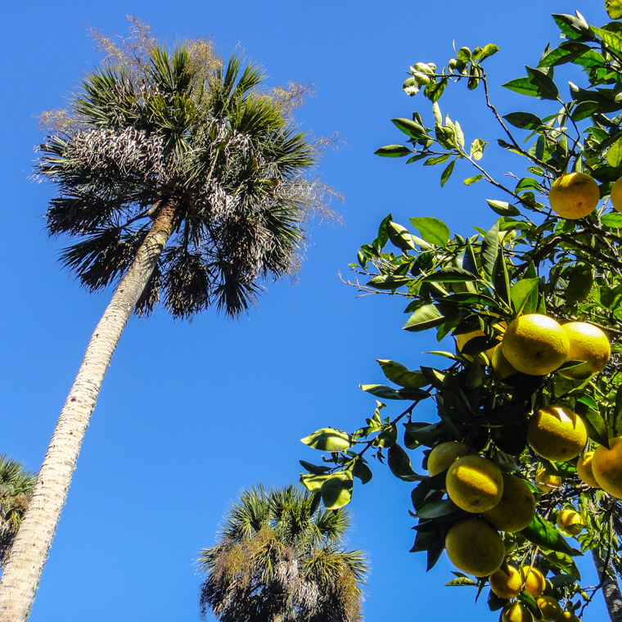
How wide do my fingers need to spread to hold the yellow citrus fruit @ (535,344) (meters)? 0.074 meters
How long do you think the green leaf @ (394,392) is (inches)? 3.8 inches
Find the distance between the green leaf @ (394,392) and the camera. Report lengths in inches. 38.8 inches
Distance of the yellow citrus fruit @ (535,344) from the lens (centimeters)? 80.2 centimeters
